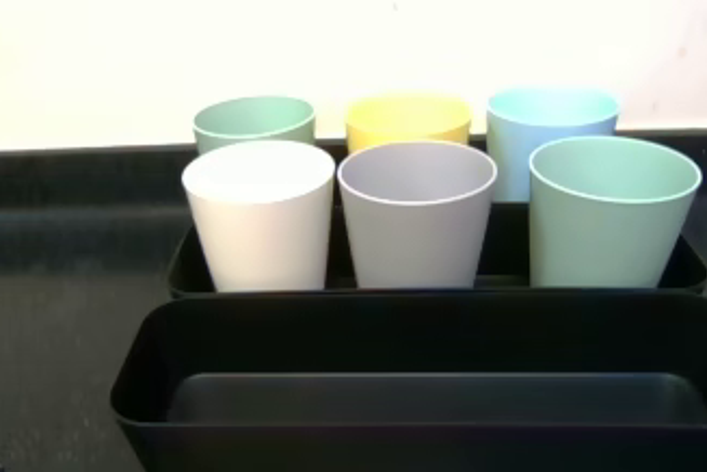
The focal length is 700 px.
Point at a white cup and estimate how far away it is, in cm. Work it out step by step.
Pixel: (275, 241)
Opposite edges: (193, 216), (329, 216)
Span in the image = 329 - 193 = 136 px
Actual span ~ 6.6 cm
Depth = focal length * actual span / span in the image = 700 * 6.6 / 136 = 34.0 cm
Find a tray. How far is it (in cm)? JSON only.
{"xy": [565, 392], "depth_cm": 32.6}
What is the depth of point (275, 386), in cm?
34.4
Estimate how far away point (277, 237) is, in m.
0.335
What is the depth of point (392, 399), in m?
0.331
